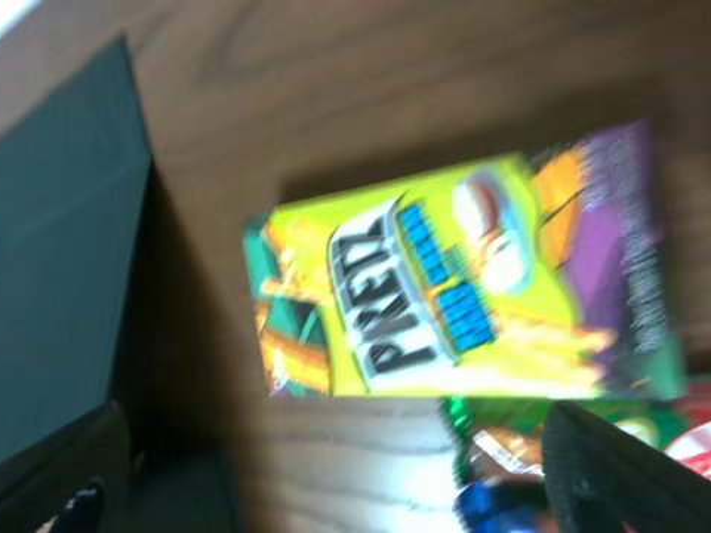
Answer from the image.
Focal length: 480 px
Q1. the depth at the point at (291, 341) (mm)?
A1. 198 millimetres.

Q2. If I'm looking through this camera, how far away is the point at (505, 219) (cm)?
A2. 15.4 centimetres.

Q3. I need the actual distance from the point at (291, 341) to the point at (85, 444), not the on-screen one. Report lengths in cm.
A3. 12.2 centimetres.

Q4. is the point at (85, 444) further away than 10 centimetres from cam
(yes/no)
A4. No.

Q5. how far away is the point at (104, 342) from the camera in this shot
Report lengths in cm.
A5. 22.9 centimetres.

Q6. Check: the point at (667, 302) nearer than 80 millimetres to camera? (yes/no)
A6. No.

